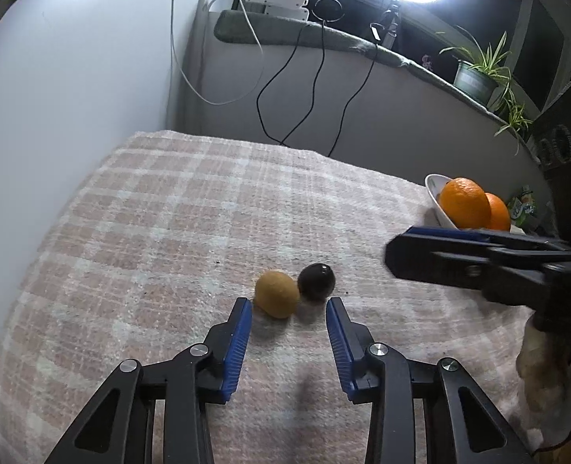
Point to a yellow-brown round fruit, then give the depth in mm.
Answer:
[277,294], 133 mm

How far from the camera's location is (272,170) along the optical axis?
254mm

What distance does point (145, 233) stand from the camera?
0.161 metres

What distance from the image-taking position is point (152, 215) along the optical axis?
0.572ft

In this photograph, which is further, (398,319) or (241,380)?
(398,319)

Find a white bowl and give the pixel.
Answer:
[433,194]

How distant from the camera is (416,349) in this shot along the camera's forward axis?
140mm

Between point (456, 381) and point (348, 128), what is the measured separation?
1.931ft

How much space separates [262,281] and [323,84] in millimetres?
483

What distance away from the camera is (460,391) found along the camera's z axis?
0.153 ft

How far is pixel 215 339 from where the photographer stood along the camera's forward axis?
8.7 centimetres

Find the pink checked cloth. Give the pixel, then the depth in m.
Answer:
[168,224], 0.171 m

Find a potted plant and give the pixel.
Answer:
(479, 73)

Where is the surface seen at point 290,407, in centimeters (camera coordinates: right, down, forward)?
(0.2, 9.1, 10.2)

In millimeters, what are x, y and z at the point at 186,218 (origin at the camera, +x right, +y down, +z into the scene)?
(-77, -11, 180)

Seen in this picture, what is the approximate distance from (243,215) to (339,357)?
14.2 cm

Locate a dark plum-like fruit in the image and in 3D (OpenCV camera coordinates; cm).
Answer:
(316, 281), at (1.9, 3.1, 15.1)

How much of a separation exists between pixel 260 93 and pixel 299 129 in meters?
0.125

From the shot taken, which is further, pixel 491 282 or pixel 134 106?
pixel 134 106

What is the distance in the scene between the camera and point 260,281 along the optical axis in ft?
0.454

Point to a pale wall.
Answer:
[77,98]

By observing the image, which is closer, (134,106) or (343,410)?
(343,410)

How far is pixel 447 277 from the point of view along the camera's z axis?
8.0 centimetres
